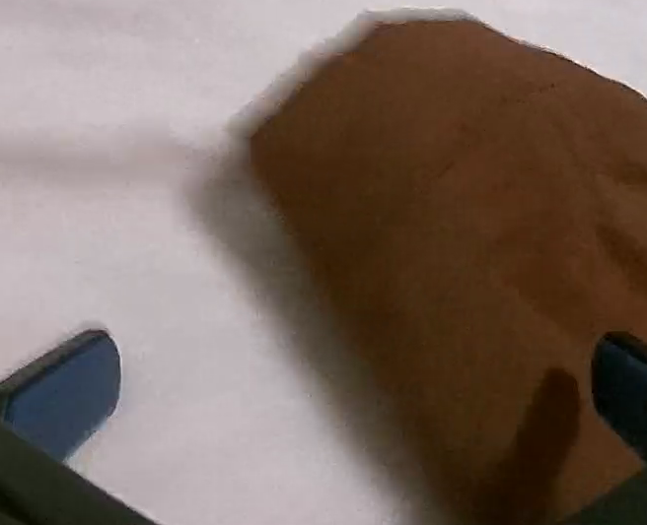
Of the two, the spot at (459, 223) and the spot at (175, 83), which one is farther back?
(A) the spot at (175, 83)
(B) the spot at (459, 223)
(A) the spot at (175, 83)
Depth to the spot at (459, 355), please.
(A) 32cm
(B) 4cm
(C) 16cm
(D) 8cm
(C) 16cm
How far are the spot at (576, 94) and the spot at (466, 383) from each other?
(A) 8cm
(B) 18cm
(A) 8cm
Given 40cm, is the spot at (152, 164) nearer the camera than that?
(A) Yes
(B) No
(A) Yes
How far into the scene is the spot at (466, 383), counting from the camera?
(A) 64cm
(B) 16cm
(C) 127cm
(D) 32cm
(B) 16cm
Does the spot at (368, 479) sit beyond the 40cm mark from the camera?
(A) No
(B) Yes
(A) No
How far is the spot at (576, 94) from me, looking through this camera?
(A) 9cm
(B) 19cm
(B) 19cm
